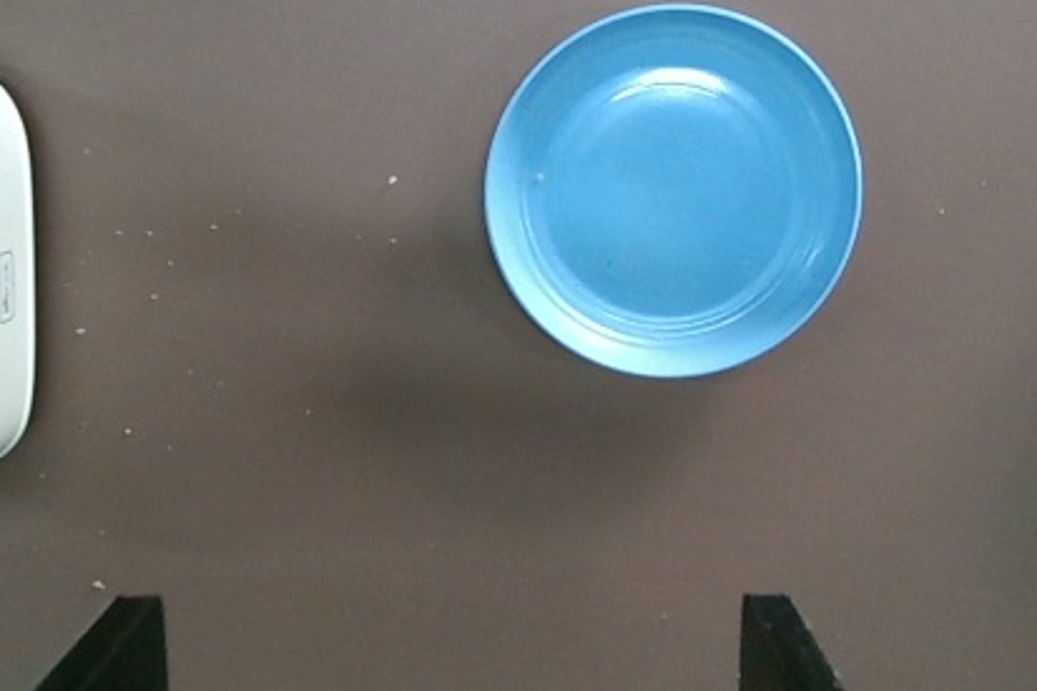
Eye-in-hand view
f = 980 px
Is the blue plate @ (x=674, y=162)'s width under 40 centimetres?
Yes.
